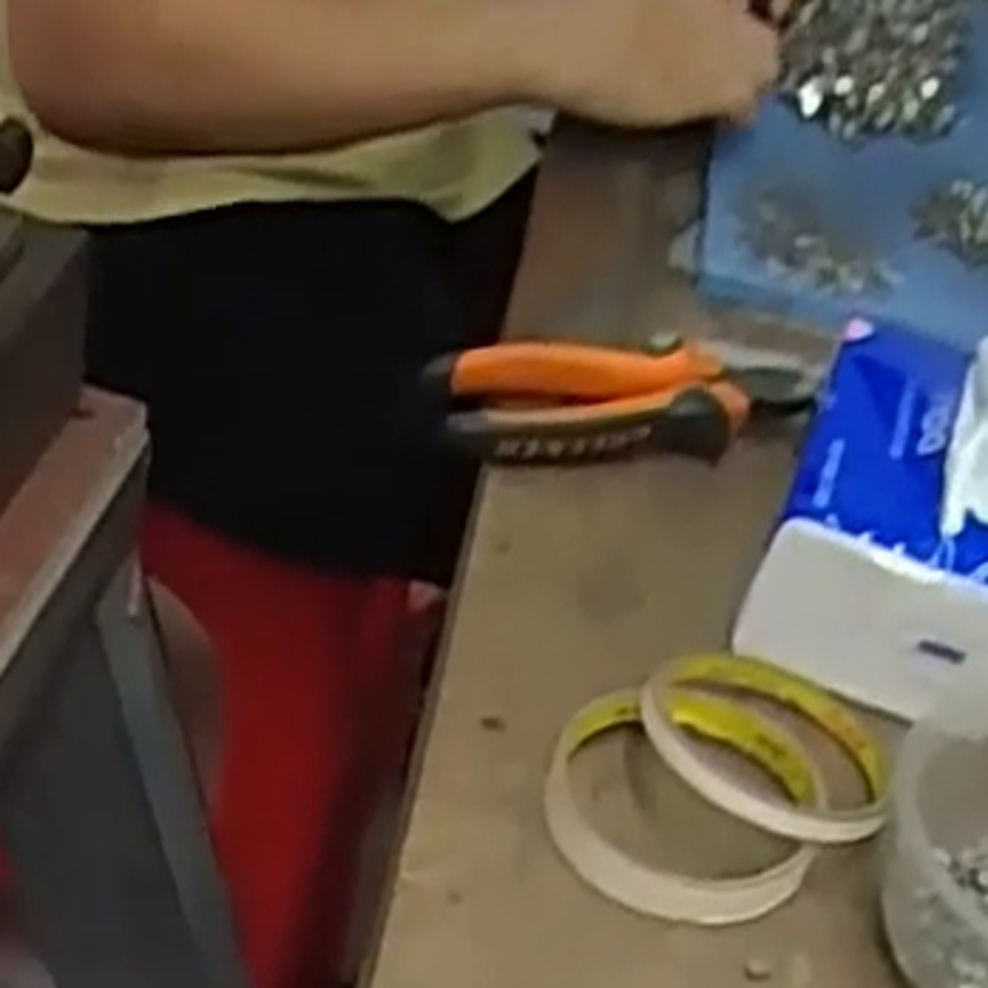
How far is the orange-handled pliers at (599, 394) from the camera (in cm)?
68.2
